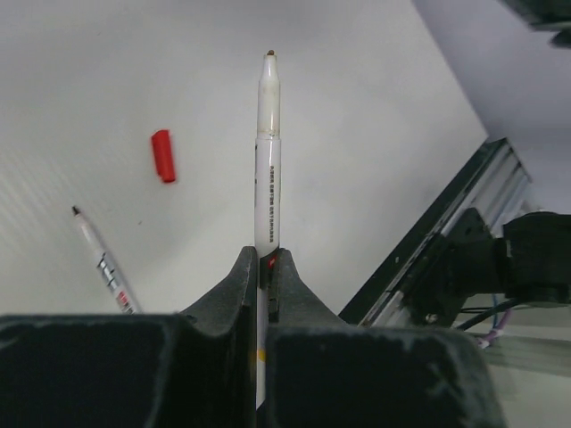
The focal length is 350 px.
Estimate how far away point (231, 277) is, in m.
0.109
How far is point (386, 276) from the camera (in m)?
0.387
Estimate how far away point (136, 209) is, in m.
0.262
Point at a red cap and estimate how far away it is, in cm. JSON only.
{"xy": [161, 138], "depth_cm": 27.5}
